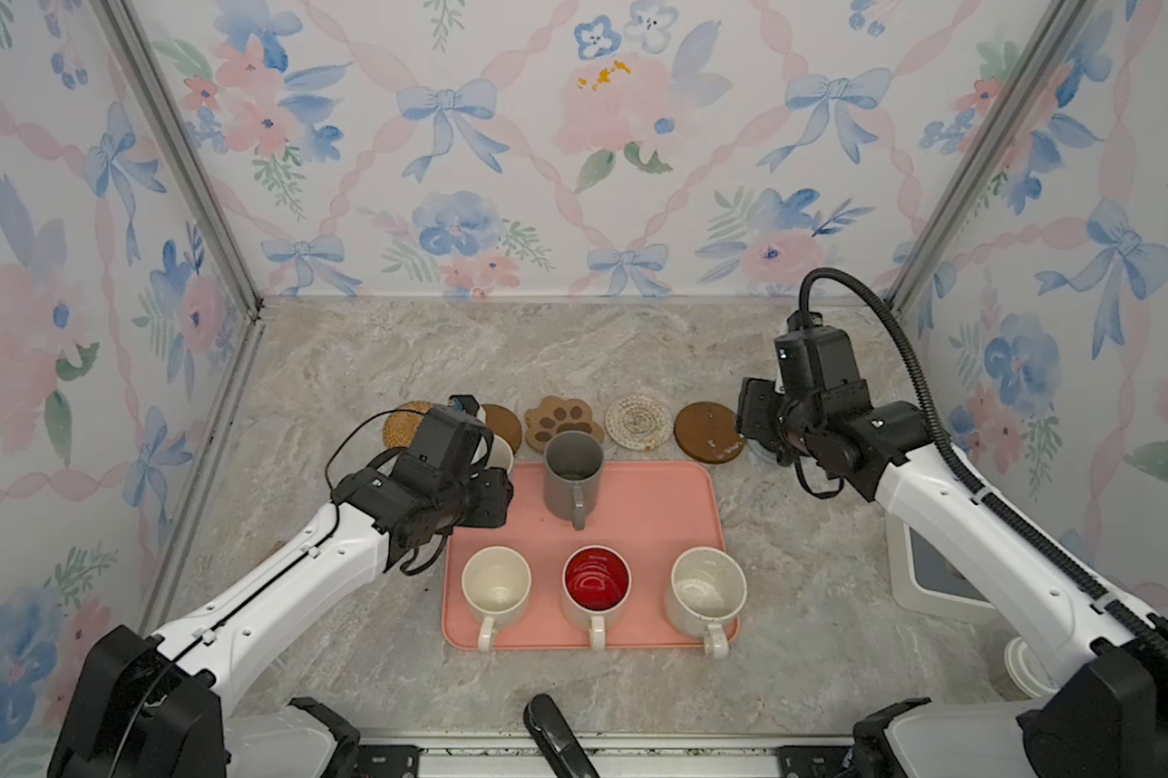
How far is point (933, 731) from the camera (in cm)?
59.6
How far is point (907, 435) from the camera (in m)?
0.561
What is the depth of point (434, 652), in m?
0.848
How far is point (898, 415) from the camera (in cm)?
58.0
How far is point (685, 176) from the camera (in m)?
1.078
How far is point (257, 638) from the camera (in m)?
0.458
